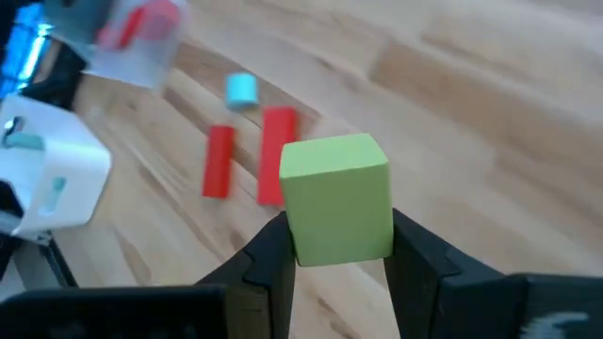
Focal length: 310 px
Operator: Is the breadth of the green cube smaller than 6 cm?
Robot: yes
Operator: Report the depth value at the green cube. A rough figure will do.
Robot: approx. 8 cm
